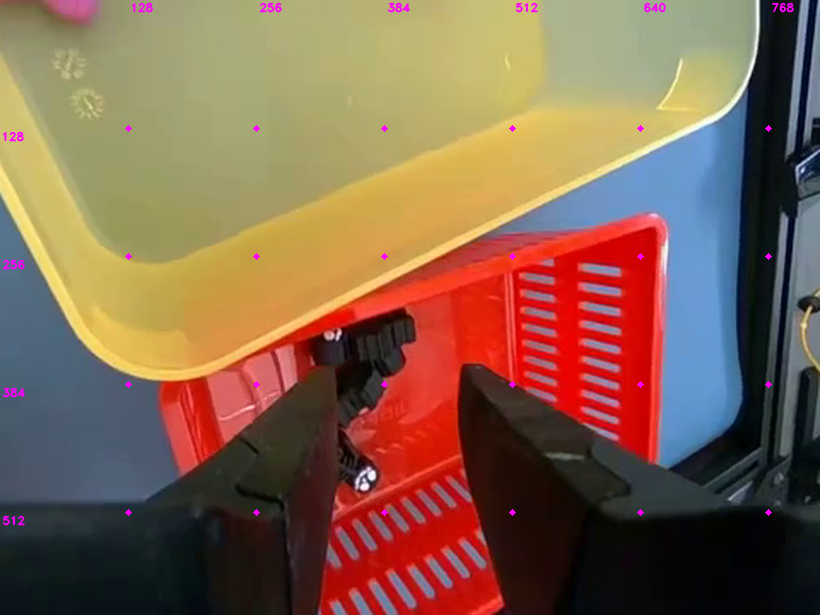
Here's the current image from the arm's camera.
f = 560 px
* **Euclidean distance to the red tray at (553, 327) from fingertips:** 12.0 cm
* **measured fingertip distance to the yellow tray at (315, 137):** 9.4 cm
